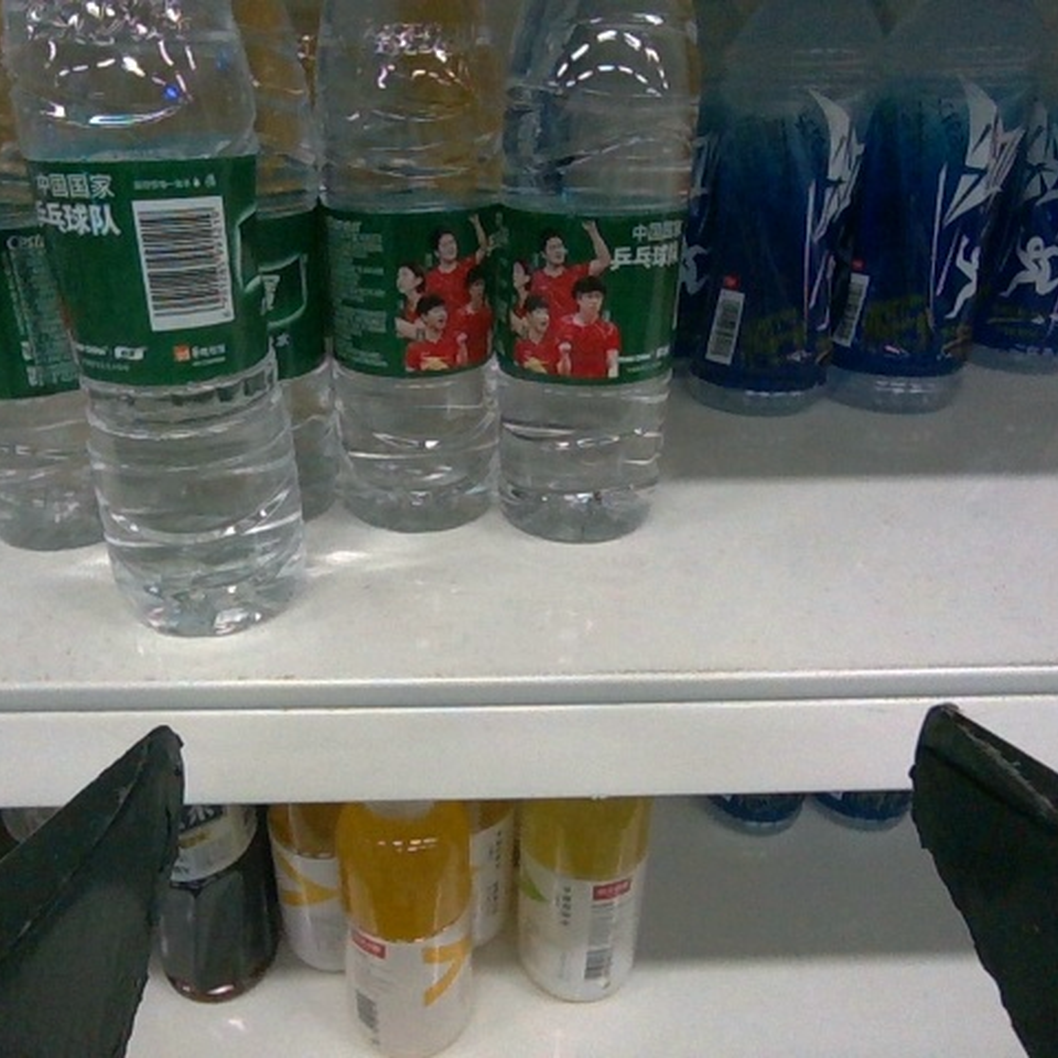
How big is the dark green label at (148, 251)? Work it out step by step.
True size ≈ 5.4 cm
Opposite edges: (142, 161), (157, 385)
Apparent size = √((157 - 142)² + (385 - 161)²) = 225 px
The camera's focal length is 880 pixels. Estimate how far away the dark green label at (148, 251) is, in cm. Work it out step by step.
Distance = focal length × true size / apparent size = 880 × 5.4 / 225 = 21.1 cm
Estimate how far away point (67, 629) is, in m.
0.280
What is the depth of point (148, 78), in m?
0.204
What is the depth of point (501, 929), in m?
0.493
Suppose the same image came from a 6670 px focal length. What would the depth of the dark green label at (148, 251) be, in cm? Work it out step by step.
Distance = focal length × true size / apparent size = 6670 × 5.4 / 225 = 160.1 cm
